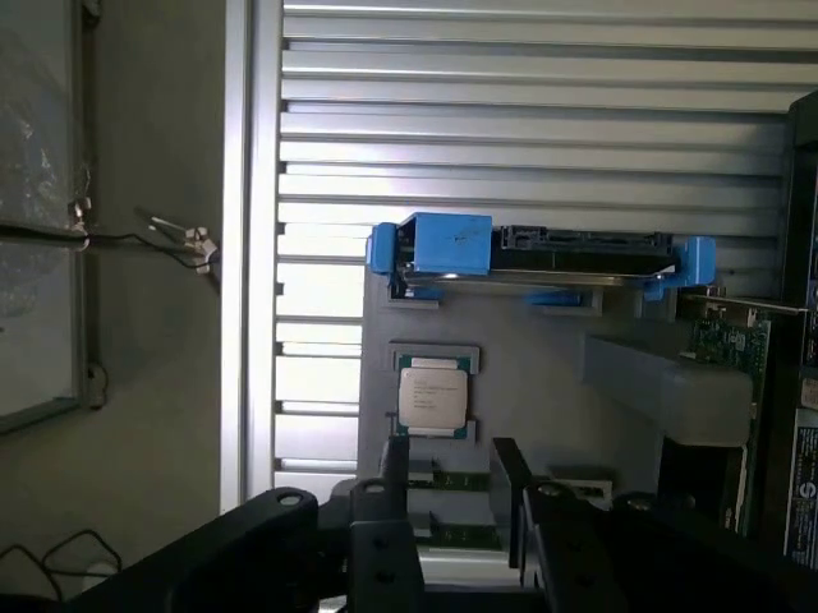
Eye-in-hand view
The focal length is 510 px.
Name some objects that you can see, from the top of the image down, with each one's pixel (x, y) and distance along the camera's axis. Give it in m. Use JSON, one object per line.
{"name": "green circuit board", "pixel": [717, 341], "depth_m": 0.277}
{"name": "green circuit board", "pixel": [441, 480], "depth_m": 0.317}
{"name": "green circuit board", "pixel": [442, 535], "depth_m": 0.321}

